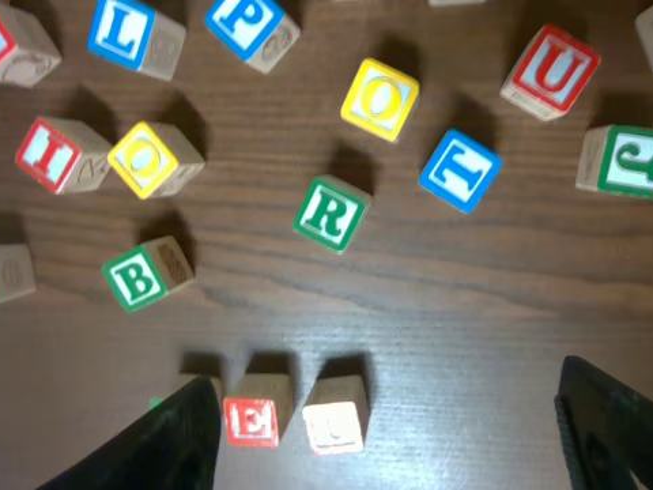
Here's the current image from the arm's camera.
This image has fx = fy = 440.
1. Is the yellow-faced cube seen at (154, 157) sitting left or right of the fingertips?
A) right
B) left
B
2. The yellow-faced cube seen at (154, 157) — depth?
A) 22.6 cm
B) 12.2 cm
A
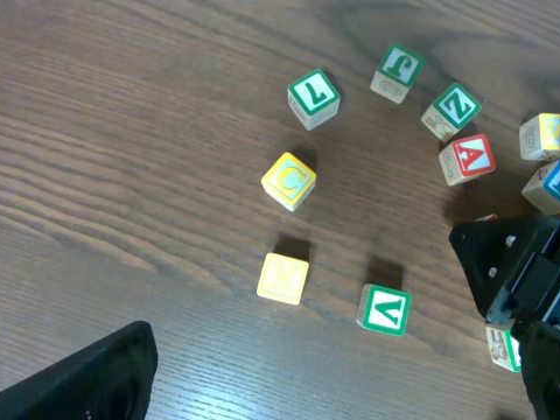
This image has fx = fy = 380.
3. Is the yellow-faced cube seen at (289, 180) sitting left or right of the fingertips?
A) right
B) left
B
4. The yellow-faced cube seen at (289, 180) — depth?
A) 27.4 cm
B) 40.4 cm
A
